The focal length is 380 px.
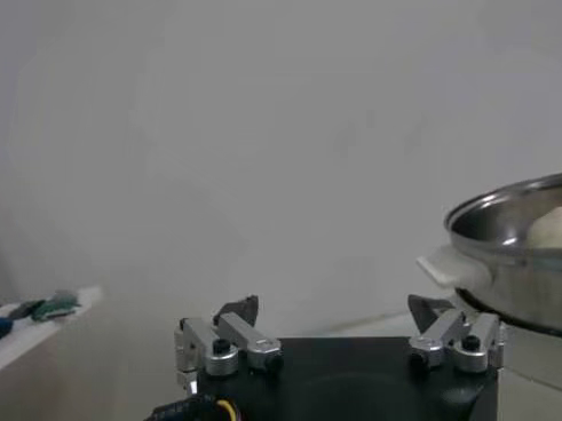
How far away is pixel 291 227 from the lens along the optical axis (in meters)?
0.671

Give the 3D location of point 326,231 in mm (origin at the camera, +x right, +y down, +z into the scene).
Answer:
(83, 38, 669)

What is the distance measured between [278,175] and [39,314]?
0.389 metres

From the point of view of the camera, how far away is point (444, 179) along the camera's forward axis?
2.101ft

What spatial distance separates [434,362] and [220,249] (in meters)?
0.560

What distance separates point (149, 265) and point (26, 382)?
0.339 meters

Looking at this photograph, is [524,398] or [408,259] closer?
[524,398]

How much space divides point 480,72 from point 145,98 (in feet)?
1.840

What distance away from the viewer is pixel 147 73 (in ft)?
2.086

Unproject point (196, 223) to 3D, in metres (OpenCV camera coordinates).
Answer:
(-0.147, 0.023, 0.678)

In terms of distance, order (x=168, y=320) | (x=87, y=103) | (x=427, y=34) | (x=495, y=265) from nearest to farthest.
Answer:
(x=495, y=265) → (x=427, y=34) → (x=87, y=103) → (x=168, y=320)

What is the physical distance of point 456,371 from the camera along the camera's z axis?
0.147 metres

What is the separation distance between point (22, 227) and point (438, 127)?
0.745m

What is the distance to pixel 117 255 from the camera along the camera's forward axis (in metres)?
0.696

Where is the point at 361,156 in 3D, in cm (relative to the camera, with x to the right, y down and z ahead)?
(13.9, -9.4, 64.1)

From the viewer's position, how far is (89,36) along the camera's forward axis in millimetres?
630

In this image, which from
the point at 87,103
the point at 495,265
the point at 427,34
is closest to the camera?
the point at 495,265

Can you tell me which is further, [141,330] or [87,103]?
[141,330]

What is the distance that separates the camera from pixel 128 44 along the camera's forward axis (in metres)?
0.629

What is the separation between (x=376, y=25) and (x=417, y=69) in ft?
0.322

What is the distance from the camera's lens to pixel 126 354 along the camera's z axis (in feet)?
2.399

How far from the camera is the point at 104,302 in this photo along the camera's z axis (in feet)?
2.340

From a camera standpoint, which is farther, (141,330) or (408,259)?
(141,330)
